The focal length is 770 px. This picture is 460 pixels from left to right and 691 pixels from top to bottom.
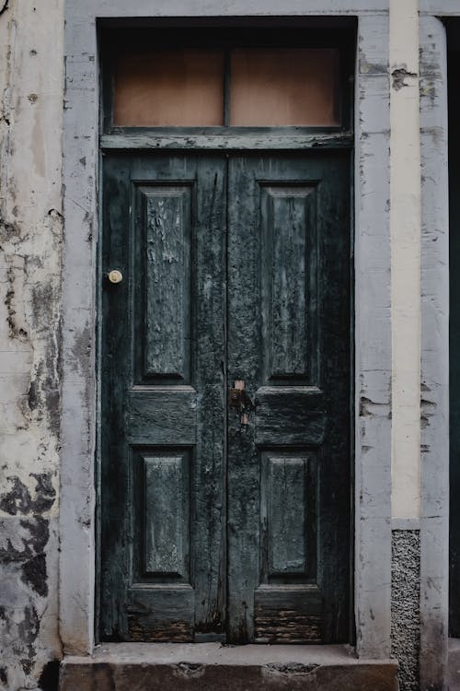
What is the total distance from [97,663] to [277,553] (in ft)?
3.31

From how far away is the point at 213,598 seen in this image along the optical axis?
12.7 ft

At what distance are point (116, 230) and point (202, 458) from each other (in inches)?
48.5

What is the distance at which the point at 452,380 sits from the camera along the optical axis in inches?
166

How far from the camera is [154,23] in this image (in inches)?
149

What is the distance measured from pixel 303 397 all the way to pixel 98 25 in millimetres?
2103

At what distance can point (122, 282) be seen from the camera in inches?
153

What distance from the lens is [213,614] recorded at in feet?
12.7

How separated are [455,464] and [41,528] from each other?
7.28 feet

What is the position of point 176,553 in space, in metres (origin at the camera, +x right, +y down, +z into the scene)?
(-0.27, 1.05, 3.88)

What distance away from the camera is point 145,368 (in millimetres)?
3887

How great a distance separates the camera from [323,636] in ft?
12.6

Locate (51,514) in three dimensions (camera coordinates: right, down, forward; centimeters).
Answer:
(-86, 81, 370)

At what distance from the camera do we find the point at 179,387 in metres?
3.89

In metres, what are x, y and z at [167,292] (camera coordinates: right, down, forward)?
(-0.32, -0.27, 3.90)

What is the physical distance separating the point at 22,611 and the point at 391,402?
2.03 metres

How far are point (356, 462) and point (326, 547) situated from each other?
0.49 m

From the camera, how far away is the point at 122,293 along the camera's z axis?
390 cm
